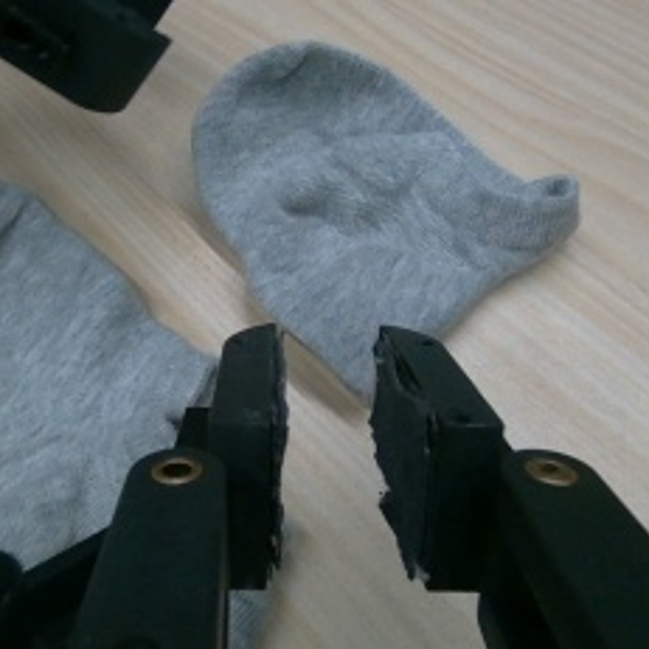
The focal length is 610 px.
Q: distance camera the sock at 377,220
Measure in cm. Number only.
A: 16.4
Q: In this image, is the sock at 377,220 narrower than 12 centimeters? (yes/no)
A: Yes.
